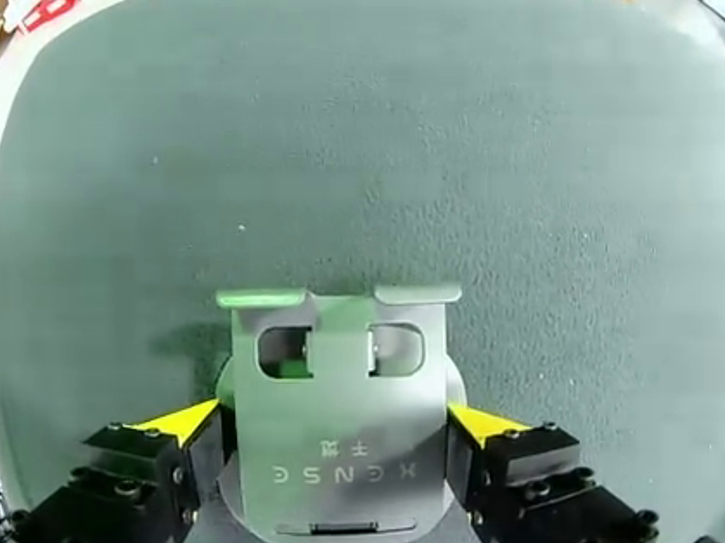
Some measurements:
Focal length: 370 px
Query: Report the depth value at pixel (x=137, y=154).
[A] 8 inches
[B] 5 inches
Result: B
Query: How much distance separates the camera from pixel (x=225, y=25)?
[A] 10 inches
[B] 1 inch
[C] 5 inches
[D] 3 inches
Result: C
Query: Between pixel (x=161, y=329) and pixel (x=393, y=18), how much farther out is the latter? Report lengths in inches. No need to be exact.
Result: 1 inch
